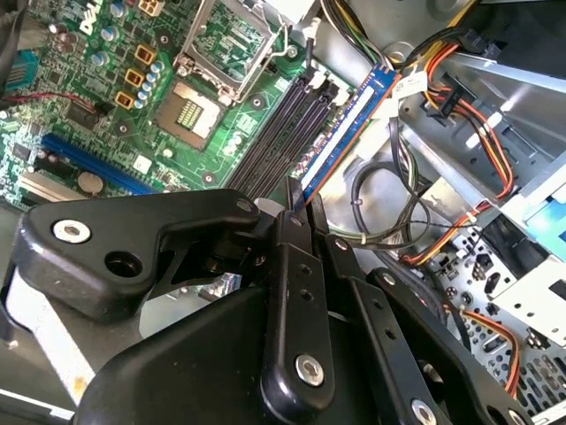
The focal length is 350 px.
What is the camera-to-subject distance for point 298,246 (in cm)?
10.9

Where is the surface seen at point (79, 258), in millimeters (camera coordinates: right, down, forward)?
(-37, 9, 64)

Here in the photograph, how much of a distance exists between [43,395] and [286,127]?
232 millimetres

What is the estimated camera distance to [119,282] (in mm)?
64

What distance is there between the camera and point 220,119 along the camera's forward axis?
0.27 metres

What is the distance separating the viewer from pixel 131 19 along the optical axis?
0.23 meters

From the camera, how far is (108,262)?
0.07m

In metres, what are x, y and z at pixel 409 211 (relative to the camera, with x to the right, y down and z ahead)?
(0.096, 0.000, 0.263)

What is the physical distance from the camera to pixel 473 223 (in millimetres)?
263

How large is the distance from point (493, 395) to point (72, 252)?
0.315 feet

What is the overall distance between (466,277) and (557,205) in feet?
0.62

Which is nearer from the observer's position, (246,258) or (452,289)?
(246,258)

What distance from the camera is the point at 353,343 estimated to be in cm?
8.4

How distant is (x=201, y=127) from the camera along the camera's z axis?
269mm

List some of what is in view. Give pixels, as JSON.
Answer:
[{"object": "ram", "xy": [349, 124]}]

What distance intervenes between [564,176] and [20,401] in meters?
0.29

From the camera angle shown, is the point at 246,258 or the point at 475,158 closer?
the point at 246,258

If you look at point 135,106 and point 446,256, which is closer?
point 135,106
